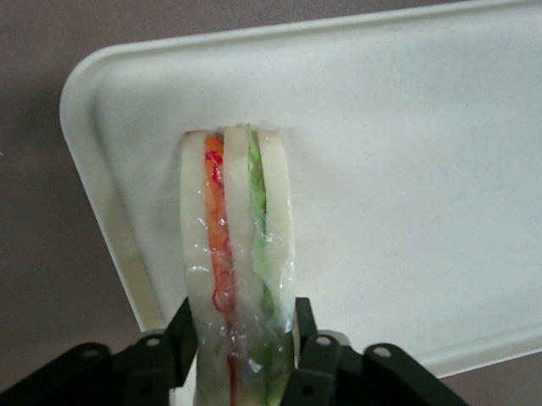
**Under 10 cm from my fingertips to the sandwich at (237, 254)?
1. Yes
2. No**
1. Yes

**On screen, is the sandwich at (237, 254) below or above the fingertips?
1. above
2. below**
1. above

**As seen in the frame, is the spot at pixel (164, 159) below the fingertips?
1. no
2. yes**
1. no

